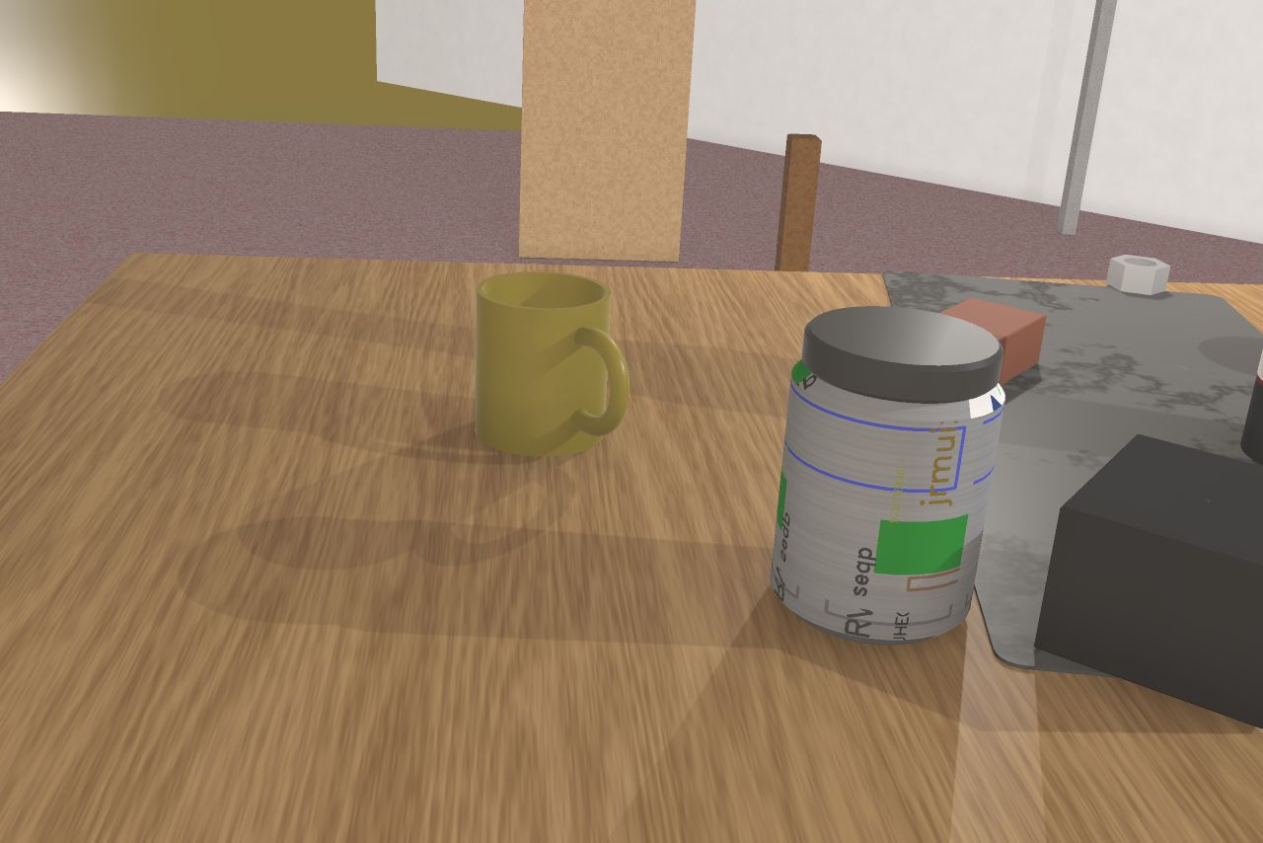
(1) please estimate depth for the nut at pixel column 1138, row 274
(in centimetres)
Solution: 102.7cm
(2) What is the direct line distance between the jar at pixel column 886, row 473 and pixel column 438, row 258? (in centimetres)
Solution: 297.9cm
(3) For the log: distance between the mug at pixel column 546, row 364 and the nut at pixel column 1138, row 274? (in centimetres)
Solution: 56.7cm
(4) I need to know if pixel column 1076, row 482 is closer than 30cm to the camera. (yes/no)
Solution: no
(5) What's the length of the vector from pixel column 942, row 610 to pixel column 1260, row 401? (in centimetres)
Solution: 30.4cm
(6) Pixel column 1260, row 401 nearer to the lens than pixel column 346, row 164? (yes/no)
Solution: yes
